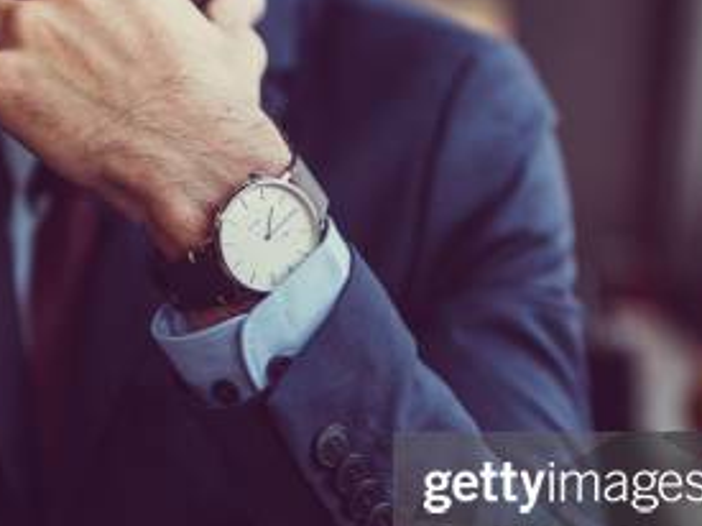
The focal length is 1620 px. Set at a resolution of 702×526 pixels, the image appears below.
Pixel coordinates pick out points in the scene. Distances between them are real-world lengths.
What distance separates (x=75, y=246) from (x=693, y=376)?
2410 millimetres

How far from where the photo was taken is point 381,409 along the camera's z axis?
0.85m

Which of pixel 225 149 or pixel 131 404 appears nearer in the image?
pixel 225 149

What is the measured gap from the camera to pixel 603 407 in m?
2.04

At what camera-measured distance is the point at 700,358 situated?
3794 millimetres

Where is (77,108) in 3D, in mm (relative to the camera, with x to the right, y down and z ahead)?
(-155, -88, 916)

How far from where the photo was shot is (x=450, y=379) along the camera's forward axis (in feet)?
3.50

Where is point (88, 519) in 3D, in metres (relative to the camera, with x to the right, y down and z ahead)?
(-0.19, 0.18, 1.15)

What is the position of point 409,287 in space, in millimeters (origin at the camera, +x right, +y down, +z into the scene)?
(43, 18, 1196)

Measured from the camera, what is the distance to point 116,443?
114cm

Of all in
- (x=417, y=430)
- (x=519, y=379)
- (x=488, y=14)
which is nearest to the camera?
(x=417, y=430)

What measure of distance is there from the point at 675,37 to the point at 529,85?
4.90 m

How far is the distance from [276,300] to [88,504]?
1.23ft

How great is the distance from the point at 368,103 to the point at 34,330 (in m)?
0.31

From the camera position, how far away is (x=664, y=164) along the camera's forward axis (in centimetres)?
603

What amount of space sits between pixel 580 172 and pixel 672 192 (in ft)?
1.36

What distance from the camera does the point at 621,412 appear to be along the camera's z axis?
2049 mm

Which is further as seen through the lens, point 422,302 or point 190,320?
point 422,302

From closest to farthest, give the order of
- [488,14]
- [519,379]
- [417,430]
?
[417,430], [519,379], [488,14]

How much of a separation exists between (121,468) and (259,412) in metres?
0.34

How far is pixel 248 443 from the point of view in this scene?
843mm

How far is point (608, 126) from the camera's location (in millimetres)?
6196

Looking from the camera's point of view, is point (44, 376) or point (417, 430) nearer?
point (417, 430)
